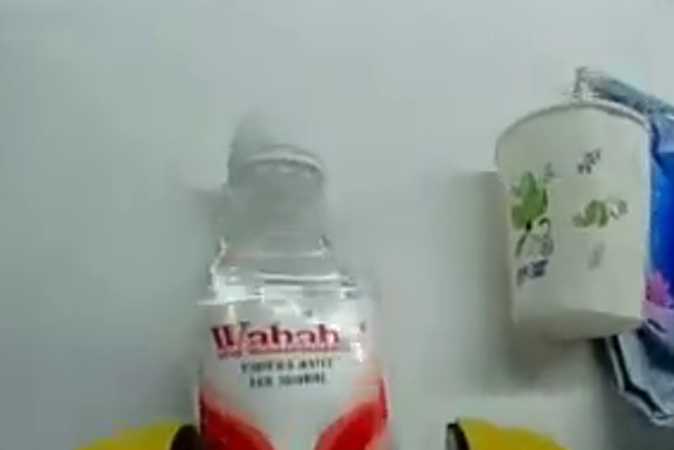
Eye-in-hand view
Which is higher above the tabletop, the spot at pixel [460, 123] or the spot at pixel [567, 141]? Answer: the spot at pixel [567, 141]
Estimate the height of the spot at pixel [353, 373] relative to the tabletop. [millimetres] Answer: 60mm
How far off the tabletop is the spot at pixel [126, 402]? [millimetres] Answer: 0mm
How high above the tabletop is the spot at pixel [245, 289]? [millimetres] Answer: 56mm
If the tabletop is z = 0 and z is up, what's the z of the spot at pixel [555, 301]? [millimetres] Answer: 40mm
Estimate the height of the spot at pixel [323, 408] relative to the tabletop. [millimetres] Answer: 60mm
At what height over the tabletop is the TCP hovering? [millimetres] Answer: 43mm
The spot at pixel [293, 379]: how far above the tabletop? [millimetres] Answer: 60mm
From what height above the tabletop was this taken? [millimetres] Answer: 173mm
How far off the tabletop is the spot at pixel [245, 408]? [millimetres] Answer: 57mm
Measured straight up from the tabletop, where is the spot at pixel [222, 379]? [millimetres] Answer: 54mm
